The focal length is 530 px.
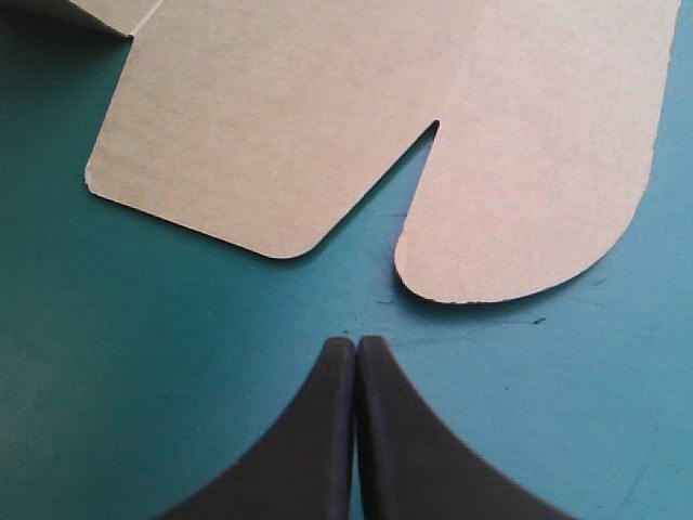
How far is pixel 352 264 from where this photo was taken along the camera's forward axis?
9.01 inches

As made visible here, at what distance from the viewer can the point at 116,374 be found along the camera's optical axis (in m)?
0.213

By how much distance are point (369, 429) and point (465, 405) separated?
0.123 meters

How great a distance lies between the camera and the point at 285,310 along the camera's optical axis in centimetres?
22.2

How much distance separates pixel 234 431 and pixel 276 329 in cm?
4.1

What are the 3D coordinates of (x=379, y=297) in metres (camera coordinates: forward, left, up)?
(0.221, -0.014, -0.026)

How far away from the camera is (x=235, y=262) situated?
0.764 feet

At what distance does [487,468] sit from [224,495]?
0.112 ft

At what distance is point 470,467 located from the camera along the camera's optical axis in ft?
0.232

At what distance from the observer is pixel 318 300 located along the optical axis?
0.732 feet

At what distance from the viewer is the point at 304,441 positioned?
0.078m

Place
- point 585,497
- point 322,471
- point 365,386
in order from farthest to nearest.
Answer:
point 585,497 → point 365,386 → point 322,471

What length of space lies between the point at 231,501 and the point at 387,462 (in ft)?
0.070

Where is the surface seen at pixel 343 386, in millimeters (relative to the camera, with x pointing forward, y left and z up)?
(95, 0, -27)

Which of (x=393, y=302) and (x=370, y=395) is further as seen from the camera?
(x=393, y=302)

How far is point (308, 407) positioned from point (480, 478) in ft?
0.100

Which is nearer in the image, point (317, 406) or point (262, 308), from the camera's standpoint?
point (317, 406)

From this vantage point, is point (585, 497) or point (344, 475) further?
point (585, 497)

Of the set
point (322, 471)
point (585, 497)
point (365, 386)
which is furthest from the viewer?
point (585, 497)

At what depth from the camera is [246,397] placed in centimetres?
20.7

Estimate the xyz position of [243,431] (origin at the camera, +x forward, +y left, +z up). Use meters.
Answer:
(0.202, 0.038, -0.074)

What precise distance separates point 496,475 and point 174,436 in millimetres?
163

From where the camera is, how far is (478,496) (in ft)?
0.208
